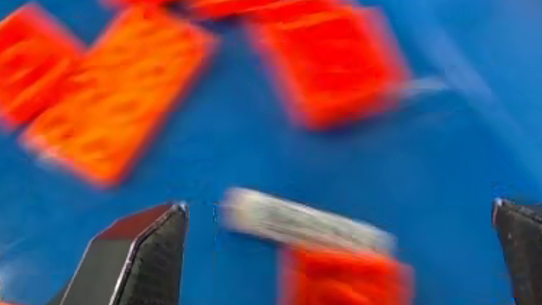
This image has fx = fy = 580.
Q: For this image, determine the depth of the battery. I need it in centimeters. Return JSON.
A: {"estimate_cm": 16.8}
Q: What's the overall length of the battery? I need it in centimeters. Return JSON.
A: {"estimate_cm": 5.3}
Q: Let's figure out how wide the battery is. I need it in centimeters. Return JSON.
A: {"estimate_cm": 1.2}
